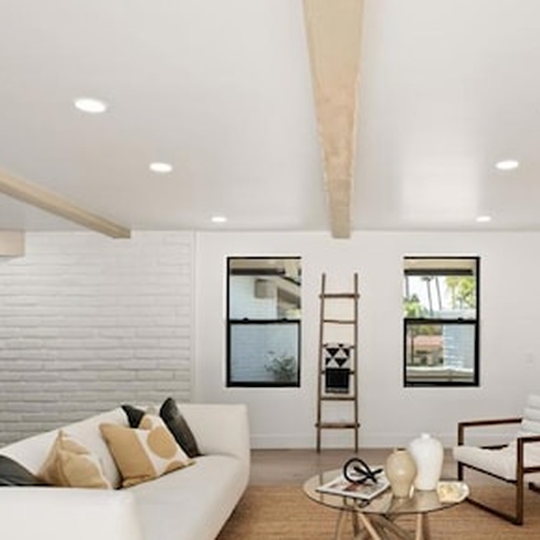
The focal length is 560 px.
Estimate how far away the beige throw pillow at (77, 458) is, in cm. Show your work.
Endpoints: (38, 477), (107, 477)
Real size: about 31.8 cm
Apparent size = 107 - 38 = 69 px
Distance from the camera = focal length * real size / apparent size = 560 * 31.8 / 69 = 258.1 cm
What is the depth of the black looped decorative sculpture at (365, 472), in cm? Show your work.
Endpoints: (341, 471), (383, 471)
Real size: about 24.0 cm
Apparent size = 383 - 341 = 42 px
Distance from the camera = focal length * real size / apparent size = 560 * 24.0 / 42 = 320.0 cm
